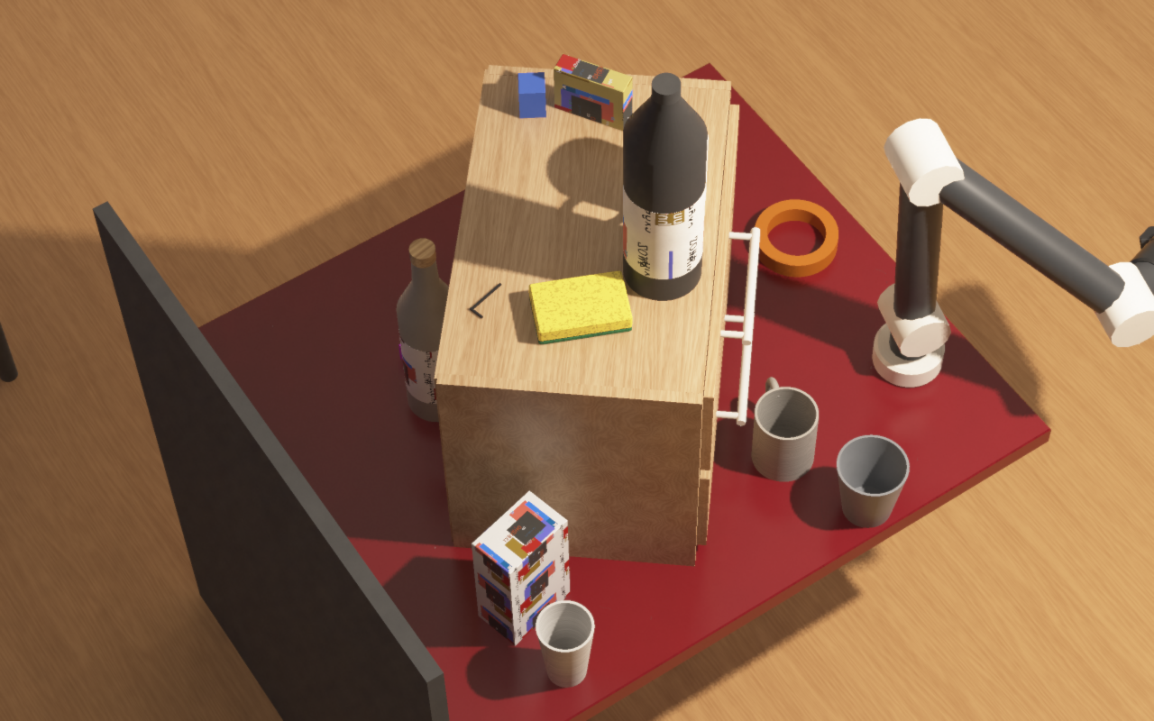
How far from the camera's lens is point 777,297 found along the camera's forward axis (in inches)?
125.60

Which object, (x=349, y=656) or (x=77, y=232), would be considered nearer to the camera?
(x=349, y=656)

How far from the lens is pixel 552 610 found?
9.275 feet

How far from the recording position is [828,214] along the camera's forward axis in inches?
127.37

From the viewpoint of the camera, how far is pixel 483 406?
273.3 centimetres

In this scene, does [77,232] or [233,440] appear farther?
[77,232]

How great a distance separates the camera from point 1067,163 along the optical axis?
161.34 inches

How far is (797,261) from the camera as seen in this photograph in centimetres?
319.2

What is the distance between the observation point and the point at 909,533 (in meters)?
3.701

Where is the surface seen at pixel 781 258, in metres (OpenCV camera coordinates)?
(0.260, -0.130, 3.196)

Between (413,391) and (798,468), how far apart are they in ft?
1.561

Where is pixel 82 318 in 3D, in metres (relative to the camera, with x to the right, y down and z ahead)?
(-0.778, -0.066, 3.948)

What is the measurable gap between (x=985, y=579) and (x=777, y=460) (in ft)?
2.543

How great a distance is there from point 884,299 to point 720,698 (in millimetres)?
762

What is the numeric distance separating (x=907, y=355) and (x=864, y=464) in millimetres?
155

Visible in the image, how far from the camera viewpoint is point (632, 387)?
2699mm

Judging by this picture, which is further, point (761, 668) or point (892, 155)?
point (761, 668)

